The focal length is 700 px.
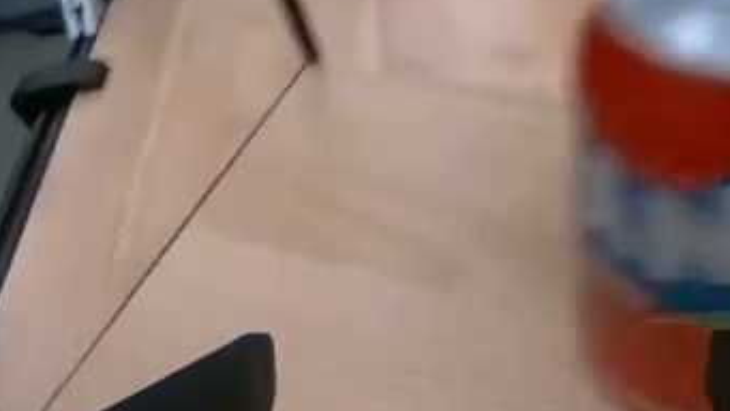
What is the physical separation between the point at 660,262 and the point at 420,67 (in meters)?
0.28

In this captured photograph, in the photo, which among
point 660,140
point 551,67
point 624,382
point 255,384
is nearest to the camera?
point 255,384

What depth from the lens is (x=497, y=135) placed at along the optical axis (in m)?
0.28

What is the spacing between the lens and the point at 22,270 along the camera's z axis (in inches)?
14.29

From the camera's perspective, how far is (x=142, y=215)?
0.37 meters

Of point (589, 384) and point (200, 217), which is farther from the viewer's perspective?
point (200, 217)

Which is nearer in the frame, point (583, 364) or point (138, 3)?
point (583, 364)

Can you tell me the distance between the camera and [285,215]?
0.930 ft

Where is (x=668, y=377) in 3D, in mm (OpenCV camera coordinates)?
(76, 43, 164)

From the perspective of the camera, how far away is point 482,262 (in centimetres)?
24.5

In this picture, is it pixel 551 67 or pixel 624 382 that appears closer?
pixel 624 382

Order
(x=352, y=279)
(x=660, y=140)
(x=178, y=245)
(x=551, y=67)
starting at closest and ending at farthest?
(x=660, y=140), (x=352, y=279), (x=178, y=245), (x=551, y=67)

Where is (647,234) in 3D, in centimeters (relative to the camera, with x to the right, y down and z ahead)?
(5.6, 0.6, 13.3)

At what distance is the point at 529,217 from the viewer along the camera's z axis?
9.98 inches

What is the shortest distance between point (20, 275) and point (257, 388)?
306 mm

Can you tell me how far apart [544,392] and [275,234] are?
0.12 metres

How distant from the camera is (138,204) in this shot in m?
0.38

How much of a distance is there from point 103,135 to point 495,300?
284mm

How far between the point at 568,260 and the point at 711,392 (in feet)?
0.45

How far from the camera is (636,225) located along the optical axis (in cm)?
13.4

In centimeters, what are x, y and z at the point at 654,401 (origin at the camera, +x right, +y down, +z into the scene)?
(7.8, 5.2, 17.6)

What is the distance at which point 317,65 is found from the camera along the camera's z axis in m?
0.34

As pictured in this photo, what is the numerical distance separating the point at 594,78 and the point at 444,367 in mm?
121
